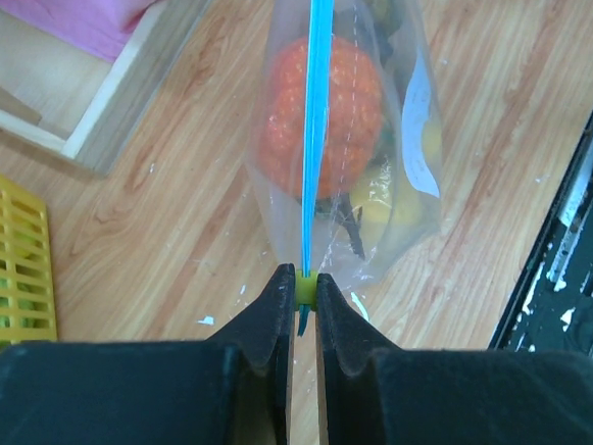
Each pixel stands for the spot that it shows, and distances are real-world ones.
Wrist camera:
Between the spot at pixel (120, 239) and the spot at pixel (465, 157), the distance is 336 mm.
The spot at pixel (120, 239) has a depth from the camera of 383 mm.
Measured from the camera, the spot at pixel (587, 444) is 29 mm away.
